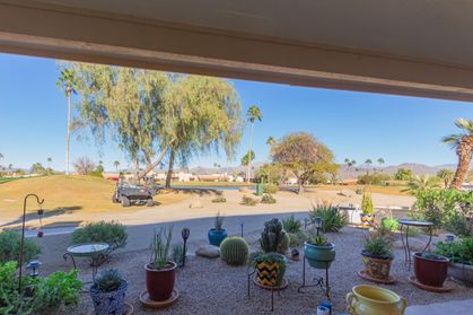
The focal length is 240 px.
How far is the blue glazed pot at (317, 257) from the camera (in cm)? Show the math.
Edges: (304, 255), (335, 255)
Real span: about 33.6 cm
Span in the image = 335 - 304 = 31 px
Distance from the camera = focal length * real span / span in the image = 240 * 33.6 / 31 = 260.1 cm
